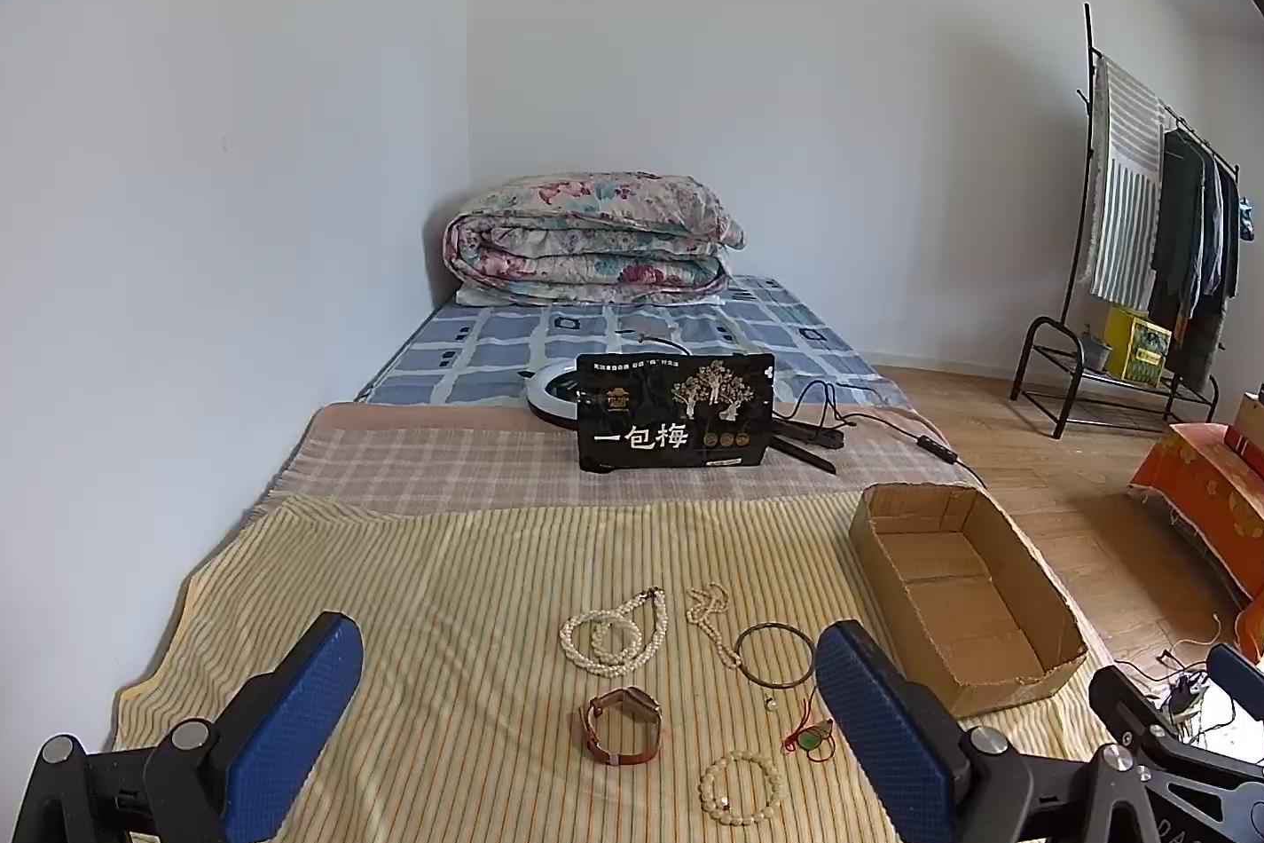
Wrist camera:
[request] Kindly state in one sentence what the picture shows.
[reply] The picture shows a robotic gripper positioned over a bed on which assorted jewellery, a black package and an open cardboard box have been laid out.
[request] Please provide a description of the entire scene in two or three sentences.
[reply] A bed stands against pale walls, with folded floral bedding at its far end and several pieces of jewellery, a black package and an open cardboard box resting on its layered covers. To the right, a black rack holding clothes and textiles stands on a wooden floor. Gripper jaws with blue pads extend into the foreground.
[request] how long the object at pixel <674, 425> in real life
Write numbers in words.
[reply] Two hundred thirty-seven millimetres
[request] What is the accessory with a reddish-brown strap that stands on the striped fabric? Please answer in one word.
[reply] Watch
